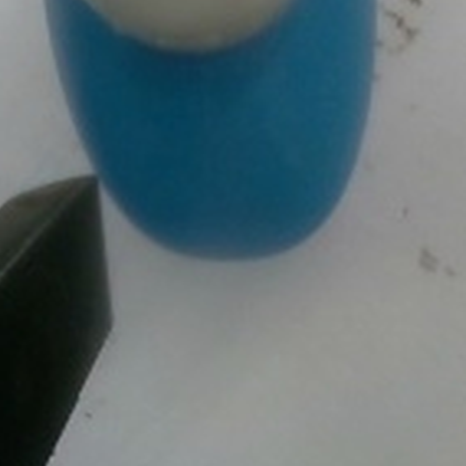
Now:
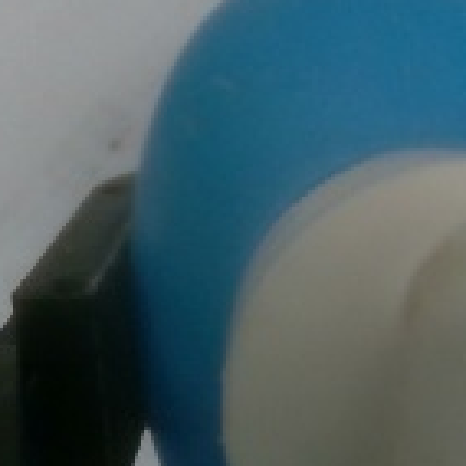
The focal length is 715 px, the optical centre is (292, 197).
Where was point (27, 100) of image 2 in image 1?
[13, 79]
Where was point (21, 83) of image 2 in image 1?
[6, 64]
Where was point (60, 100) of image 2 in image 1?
[44, 77]
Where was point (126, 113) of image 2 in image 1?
hidden
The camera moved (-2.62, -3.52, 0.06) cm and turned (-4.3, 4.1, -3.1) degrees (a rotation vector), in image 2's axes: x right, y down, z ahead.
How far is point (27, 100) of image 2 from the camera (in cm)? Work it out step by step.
Match in image 1: (13, 79)
Lens distortion: small
Without the rotation = (13, 79) rotated by (4.3, -4.1, 3.1) degrees = (-44, 1)
Parallax in y = 1 - 100 = -99 px
Pixels from centre = 1 - 197 = -196 px
Depth = (focal length * move down - pixels from centre * move ahead) / parallax = (715 * (-3.52) - (-196) * 0.06) / (-99) = (-2516.8 - (-11.76)) / (-99) = -2505.04 / (-99) = 25.3 cm
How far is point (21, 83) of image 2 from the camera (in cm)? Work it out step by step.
Match in image 1: (6, 64)
Lens distortion: small
Without the rotation = (6, 64) rotated by (4.3, -4.1, 3.1) degrees = (-52, -15)
Parallax in y = -15 - 83 = -98 px
Pixels from centre = -15 - 197 = -212 px
Depth = (focal length * move down - pixels from centre * move ahead) / parallax = (715 * (-3.52) - (-212) * 0.06) / (-98) = (-2516.8 - (-12.72)) / (-98) = -2504.08 / (-98) = 25.6 cm
